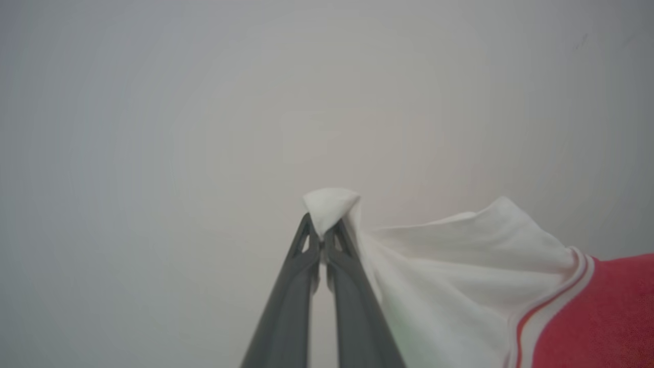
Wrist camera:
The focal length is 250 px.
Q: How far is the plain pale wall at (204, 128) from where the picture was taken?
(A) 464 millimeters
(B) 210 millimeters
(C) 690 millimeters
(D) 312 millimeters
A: D
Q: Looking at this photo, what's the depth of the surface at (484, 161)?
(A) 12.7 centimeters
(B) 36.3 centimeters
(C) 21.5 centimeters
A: B
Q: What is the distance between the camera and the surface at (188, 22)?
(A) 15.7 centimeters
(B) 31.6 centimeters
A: B
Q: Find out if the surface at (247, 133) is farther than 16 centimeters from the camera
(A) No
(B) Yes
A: B
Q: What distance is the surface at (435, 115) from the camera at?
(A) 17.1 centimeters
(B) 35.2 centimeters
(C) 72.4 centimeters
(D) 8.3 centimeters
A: B
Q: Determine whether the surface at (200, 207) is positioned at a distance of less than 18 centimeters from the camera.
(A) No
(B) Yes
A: A
